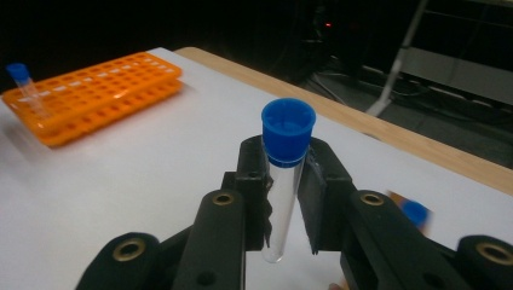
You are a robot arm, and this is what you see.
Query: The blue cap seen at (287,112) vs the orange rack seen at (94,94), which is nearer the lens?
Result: The blue cap is nearer the lens.
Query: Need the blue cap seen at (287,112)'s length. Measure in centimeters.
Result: Somewhere around 2.0 centimeters.
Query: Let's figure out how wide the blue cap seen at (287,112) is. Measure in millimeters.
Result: roughly 13 millimeters
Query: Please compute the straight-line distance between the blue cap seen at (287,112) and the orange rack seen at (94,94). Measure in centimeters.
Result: Close to 41.7 centimeters.
